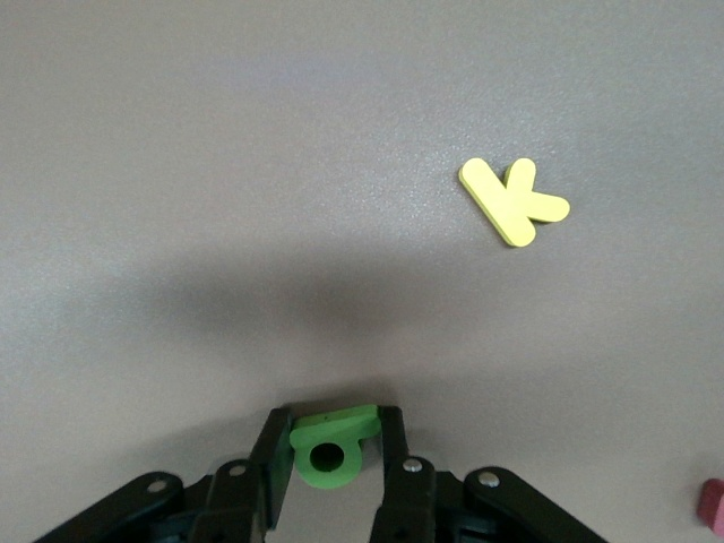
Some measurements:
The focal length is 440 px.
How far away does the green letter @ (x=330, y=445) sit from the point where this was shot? 15.2 cm
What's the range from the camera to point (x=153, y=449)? 15.9 cm
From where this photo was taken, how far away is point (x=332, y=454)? 15.3 cm
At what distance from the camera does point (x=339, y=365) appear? 15.4 cm
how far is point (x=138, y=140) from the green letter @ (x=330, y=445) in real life 12.5 cm
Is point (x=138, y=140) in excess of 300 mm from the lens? No
